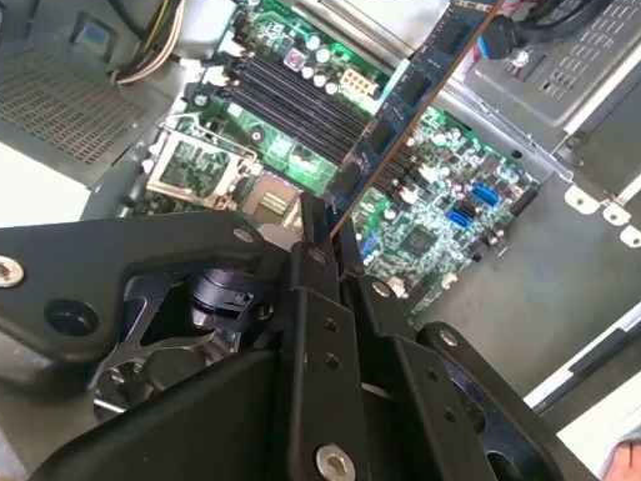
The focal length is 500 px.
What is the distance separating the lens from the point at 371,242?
0.38 metres

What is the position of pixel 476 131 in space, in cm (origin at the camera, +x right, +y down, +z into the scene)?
(11.0, -7.7, 35.2)

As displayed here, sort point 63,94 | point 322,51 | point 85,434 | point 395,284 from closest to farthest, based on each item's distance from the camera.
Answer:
point 85,434
point 63,94
point 322,51
point 395,284

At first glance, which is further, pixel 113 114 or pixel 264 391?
pixel 113 114

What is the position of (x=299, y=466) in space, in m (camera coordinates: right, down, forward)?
(-0.003, 0.028, 0.060)

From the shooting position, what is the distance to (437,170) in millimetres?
356

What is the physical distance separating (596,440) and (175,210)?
0.30 metres

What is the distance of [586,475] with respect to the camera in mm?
89

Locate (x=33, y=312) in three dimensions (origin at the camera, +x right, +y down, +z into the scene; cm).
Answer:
(-3.9, 1.0, 6.5)

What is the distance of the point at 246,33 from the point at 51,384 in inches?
11.20

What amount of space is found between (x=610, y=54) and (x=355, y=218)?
0.20 metres

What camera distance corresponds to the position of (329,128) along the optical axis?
1.093ft

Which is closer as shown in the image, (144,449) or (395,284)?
(144,449)

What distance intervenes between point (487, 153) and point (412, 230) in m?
0.08

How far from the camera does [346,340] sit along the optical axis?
0.296 feet

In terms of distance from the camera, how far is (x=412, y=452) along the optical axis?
0.08 m

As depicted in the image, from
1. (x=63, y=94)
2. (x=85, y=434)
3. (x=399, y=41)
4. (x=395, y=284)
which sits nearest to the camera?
(x=85, y=434)

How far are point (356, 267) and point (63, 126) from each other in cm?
17.5

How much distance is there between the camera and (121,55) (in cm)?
32.0

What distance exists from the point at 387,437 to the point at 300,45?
27.8cm

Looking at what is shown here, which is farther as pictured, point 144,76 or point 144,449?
point 144,76

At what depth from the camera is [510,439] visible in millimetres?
95

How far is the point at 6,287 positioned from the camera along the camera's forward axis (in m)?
0.07
